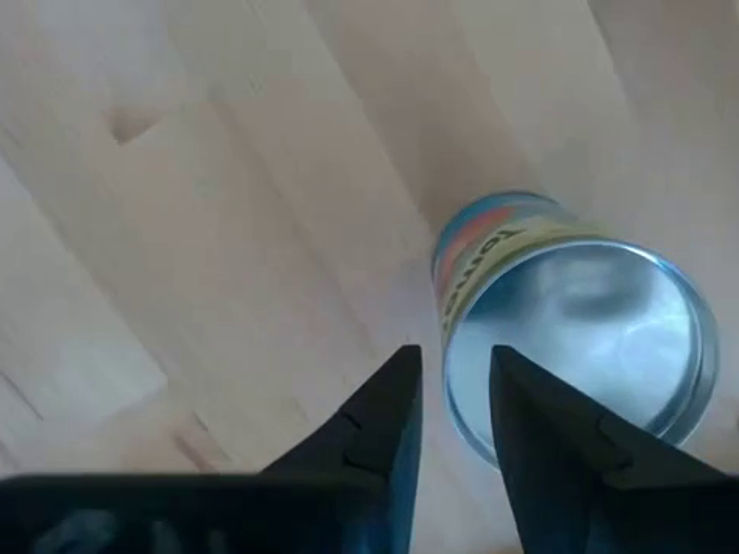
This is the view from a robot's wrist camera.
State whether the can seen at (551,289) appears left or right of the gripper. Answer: Right.
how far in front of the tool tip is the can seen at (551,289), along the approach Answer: Roughly 2.3 centimeters.
